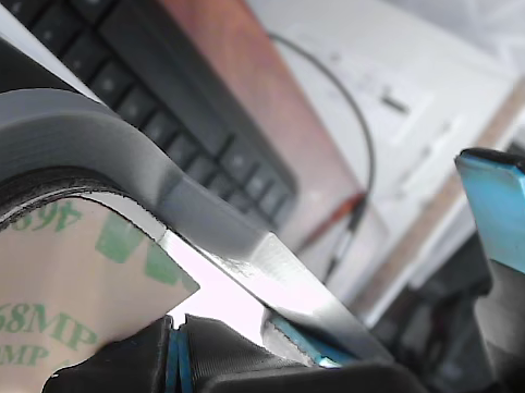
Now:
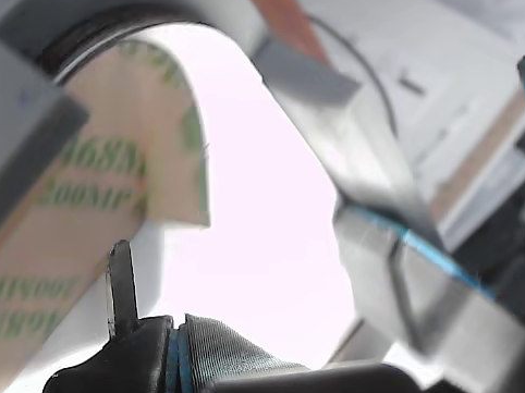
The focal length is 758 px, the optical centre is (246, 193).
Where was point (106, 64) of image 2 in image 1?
[2, 242]
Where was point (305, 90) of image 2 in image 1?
[210, 237]
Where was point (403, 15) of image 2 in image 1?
[386, 32]
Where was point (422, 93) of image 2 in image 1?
[404, 111]
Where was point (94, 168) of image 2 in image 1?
[5, 328]
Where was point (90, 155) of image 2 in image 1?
[0, 318]
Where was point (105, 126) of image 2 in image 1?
[10, 293]
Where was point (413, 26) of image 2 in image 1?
[396, 43]
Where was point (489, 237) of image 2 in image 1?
[476, 252]
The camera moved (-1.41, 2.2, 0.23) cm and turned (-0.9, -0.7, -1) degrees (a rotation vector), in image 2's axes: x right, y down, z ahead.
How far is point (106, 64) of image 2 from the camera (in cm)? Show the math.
In image 1: (2, 242)
Lens distortion: too large to triangulate
Estimated depth: about 9.8 cm
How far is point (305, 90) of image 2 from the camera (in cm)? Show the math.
In image 1: (210, 237)
Lens distortion: small
With the camera's turn undone = (210, 237) rotated by (0.9, 0.7, 1) degrees = (219, 224)
Shift in y = 224 - 90 = 134 px
Pixels from centre = 224 - 193 = 31 px
Depth = (focal length * move down - pixels from centre * move ahead) / shift = (758 * 2.2 - 31 * 0.23) / 134 = (1667.6 - 7.13) / 134 = 1660.47 / 134 = 12.4 cm
